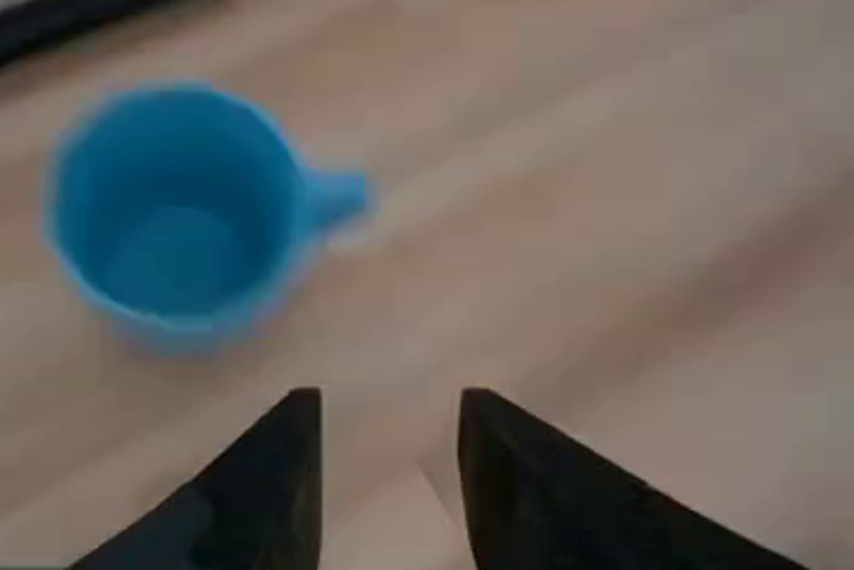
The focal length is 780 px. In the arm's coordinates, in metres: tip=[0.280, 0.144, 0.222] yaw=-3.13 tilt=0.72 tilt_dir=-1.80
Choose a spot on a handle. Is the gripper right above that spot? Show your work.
Handle: pixel (339, 191)
Where the gripper would land: (247, 528)
Error right in the picture ≈ 0.022 m
Error up in the picture ≈ 0.115 m
Picture right, in the arm's axes = (cos(yaw), sin(yaw)) = (cos(-3.13), sin(-3.13)) = (-1.000, -0.012)
Picture up, in the arm's axes = (-sin(yaw), cos(yaw)) = (0.012, -1.000)
Move = error right * picture right + error up * picture up = 0.022 * (-1.000, -0.012) + 0.115 * (0.012, -1.000) = (-0.021, -0.115) m
Goal = tip + move = (0.280, 0.144) + (-0.021, -0.115) = (0.259, 0.029) m
Distance to move = sqrt((-0.021)^2 + (-0.115)^2) = 0.117 m
Lined up (within 0.02 m)? 0.117 >= 0.02, so no
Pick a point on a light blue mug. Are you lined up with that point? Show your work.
Light blue mug: pixel (192, 218)
Where the gripper would land: (247, 528)
Error right in the picture ≈ -0.031 m
Error up in the picture ≈ 0.133 m
Picture right, in the arm's axes = (cos(yaw), sin(yaw)) = (cos(-3.13), sin(-3.13)) = (-1.000, -0.012)
Picture up, in the arm's axes = (-sin(yaw), cos(yaw)) = (0.012, -1.000)
Move = error right * picture right + error up * picture up = -0.031 * (-1.000, -0.012) + 0.133 * (0.012, -1.000) = (0.033, -0.133) m
Goal = tip + move = (0.280, 0.144) + (0.033, -0.133) = (0.313, 0.011) m
Distance to move = sqrt(0.033^2 + (-0.133)^2) = 0.137 m
Lined up (within 0.02 m)? 0.137 >= 0.02, so no
